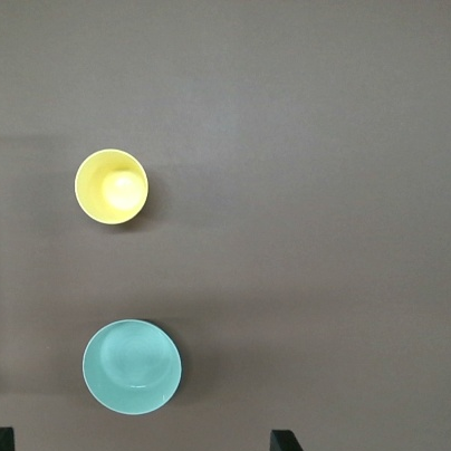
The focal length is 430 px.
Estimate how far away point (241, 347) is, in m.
0.56
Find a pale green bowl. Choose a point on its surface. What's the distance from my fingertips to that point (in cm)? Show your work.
Where the fingertips would meet: pixel (144, 436), depth ≈ 16.4 cm
Pale green bowl: pixel (132, 362), depth ≈ 56.8 cm
Forward = object depth − fingertip depth = 56.8 − 16.4 = 40.4 cm
Right of the fingertips ≈ -4.2 cm
Down from the fingertips ≈ 5.5 cm
Total distance = √(forward² + right² + down²) = √(40.4² + (-4.2)² + 5.5²) = 41.0 cm
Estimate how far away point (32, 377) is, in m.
0.58
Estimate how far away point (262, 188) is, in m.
0.52
